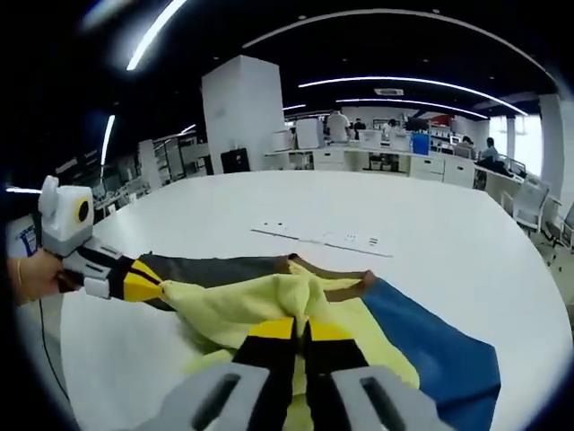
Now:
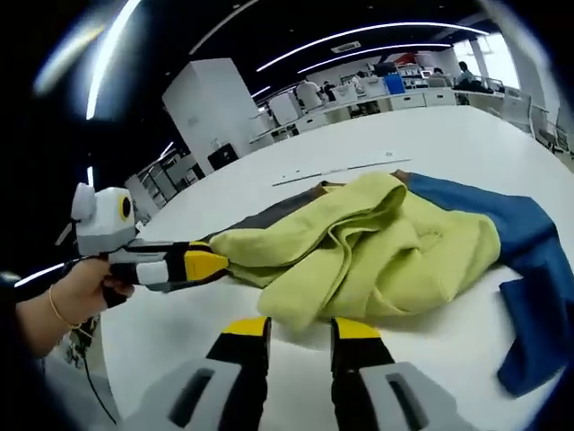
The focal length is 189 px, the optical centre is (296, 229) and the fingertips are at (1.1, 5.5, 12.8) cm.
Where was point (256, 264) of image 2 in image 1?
[192, 321]
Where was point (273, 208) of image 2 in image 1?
[237, 262]
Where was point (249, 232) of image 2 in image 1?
[190, 288]
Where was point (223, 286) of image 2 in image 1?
[168, 325]
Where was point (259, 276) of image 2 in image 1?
[195, 334]
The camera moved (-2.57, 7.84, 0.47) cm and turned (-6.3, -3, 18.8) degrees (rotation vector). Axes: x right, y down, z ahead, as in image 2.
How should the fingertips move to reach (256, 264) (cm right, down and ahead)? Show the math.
Same point in image 1: (192, 321)
Lens distortion: too large to triangulate
Estimated depth ~ 17.6 cm
Right of the camera ~ -3.9 cm
Down from the camera ~ 3.4 cm
Offset = (right, down, depth) - fingertips = (-3.9, 3.4, 17.6) - (1.1, 5.5, 12.8) = (-5.0, -2.1, 4.8) cm
Between the fingers? no
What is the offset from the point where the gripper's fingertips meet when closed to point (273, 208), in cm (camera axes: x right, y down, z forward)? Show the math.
Same point in image 1: (237, 262)
Lens distortion: small
With the camera's turn undone = (237, 262) rotated by (6.3, 3, -18.8) degrees = (258, 256)
Parallax in y = 256 - 208 = 48 px
Pixels from centre = 256 - 229 = 27 px
Depth = (focal length * move down - pixels from centre * move ahead) / parallax = (189 * 7.84 - 27 * 0.47) / 48 = (1481.76 - 12.69) / 48 = 1469.07 / 48 = 30.6 cm
Right of the camera = (x - centre x) * depth / focal length = (273 - 296) * 30.6 / 189 = -3.7 cm
Down from the camera = (y - centre y) * depth / focal length = (208 - 229) * 30.6 / 189 = -3.4 cm
Offset = (right, down, depth) - fingertips = (-3.7, -3.4, 30.6) - (1.1, 5.5, 12.8) = (-4.8, -8.9, 17.8) cm
Between the fingers? no
